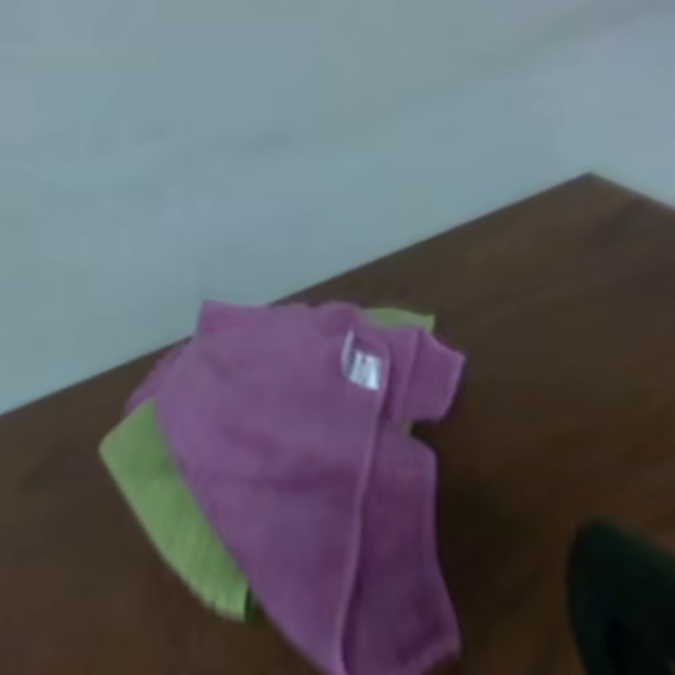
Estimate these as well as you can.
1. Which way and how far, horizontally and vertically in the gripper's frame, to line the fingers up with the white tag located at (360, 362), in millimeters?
54 millimeters right, 101 millimeters down
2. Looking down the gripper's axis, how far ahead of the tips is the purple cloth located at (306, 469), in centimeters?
19.4 centimeters
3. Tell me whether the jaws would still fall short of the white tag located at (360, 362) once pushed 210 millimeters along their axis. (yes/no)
Yes
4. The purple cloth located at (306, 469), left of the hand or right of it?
Right
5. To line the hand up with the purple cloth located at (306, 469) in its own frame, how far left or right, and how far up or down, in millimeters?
18 millimeters right, 129 millimeters down
